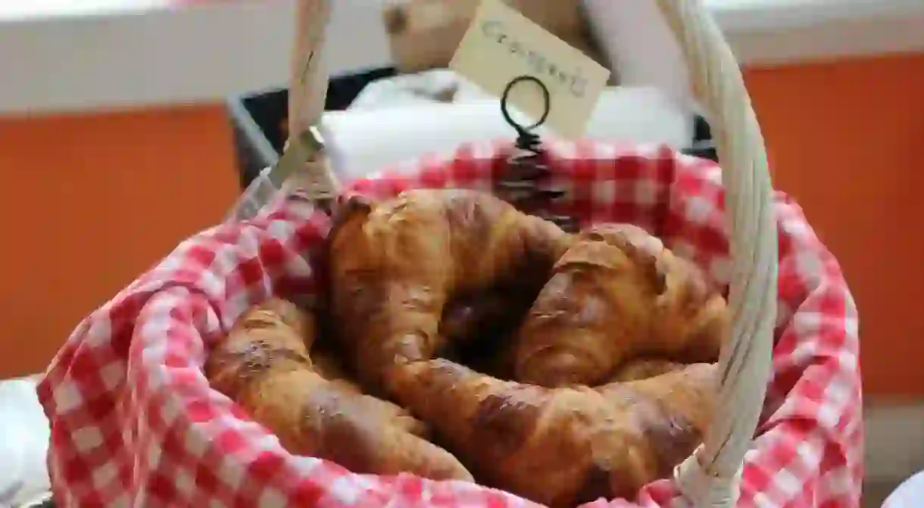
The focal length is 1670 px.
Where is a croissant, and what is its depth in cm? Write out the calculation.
Location: (318, 401)
Edges: (226, 338), (471, 478)
Apparent span = sqrt((471 - 226)^2 + (478 - 338)^2) = 282 px
Actual span ≈ 12.8 cm
Distance = focal length * actual span / apparent span = 1670 * 12.8 / 282 = 75.8 cm
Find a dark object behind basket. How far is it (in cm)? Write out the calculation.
Location: (342, 89)
Edges: (231, 119), (708, 126)
Apparent span = sqrt((708 - 231)^2 + (126 - 119)^2) = 477 px
Actual span ≈ 30.8 cm
Distance = focal length * actual span / apparent span = 1670 * 30.8 / 477 = 107.8 cm
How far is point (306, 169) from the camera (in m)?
0.885
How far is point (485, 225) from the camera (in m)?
0.837
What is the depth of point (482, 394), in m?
0.752
